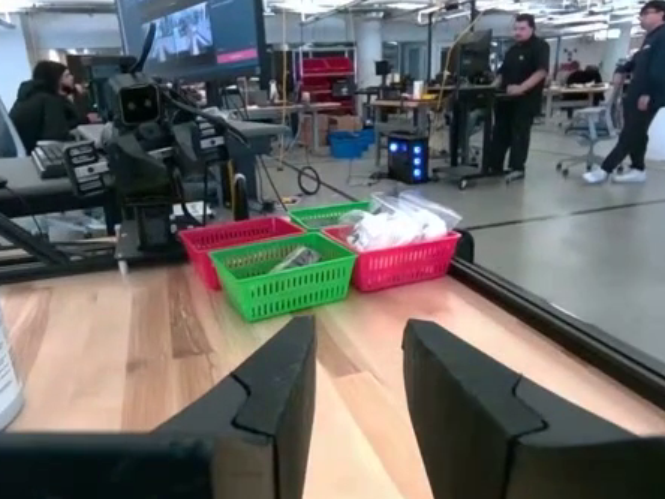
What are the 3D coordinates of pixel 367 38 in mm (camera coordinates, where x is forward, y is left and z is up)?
(5327, -379, 2311)

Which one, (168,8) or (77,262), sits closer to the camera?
(77,262)

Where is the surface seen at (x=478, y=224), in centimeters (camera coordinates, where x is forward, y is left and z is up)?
(392.7, -116.1, 20.3)

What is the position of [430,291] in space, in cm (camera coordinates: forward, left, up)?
(60.5, -12.0, -5.2)

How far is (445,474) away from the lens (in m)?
0.080

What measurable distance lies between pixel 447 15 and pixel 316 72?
60.35 inches

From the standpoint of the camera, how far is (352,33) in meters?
5.295

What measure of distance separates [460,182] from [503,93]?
3.135ft

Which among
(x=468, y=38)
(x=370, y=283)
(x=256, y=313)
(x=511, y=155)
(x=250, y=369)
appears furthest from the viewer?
(x=511, y=155)

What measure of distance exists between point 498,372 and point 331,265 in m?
0.481

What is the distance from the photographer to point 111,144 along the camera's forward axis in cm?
49.7

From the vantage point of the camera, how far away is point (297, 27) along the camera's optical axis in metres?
5.171

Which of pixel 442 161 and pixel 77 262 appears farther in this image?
pixel 442 161

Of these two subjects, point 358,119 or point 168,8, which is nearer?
point 168,8

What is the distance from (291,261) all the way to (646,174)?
5941 millimetres

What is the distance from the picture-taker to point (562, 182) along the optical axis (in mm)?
5246

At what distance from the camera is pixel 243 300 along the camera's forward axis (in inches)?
20.41

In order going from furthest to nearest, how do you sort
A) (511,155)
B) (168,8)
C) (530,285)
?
(511,155) > (530,285) > (168,8)

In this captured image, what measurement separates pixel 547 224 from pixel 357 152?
2.526 meters

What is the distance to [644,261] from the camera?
313.3cm

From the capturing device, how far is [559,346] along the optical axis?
1.566 feet

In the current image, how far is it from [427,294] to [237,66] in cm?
71.8

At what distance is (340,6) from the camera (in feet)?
16.796
